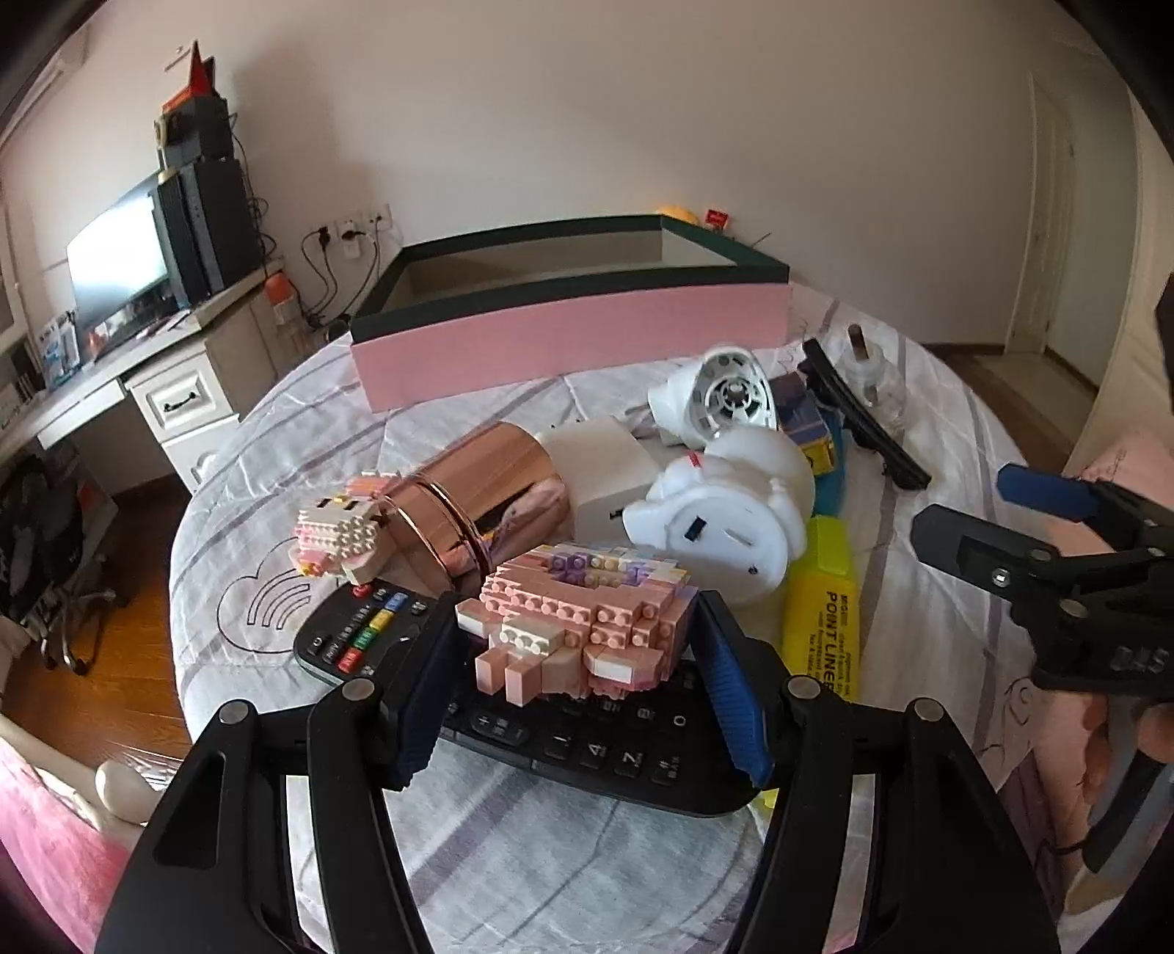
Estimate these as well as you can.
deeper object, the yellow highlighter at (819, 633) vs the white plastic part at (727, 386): The white plastic part.
